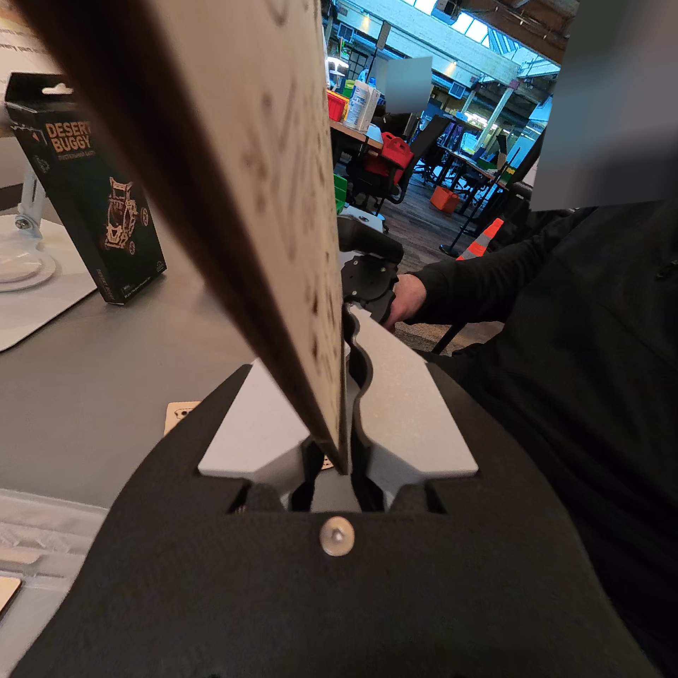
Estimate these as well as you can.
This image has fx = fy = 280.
estimated depth of point x=638, y=447 - 23.5 centimeters
nearer item, point x=216, y=421 vs point x=412, y=3 - point x=216, y=421
point x=632, y=395/point x=328, y=392 closer to camera - point x=328, y=392
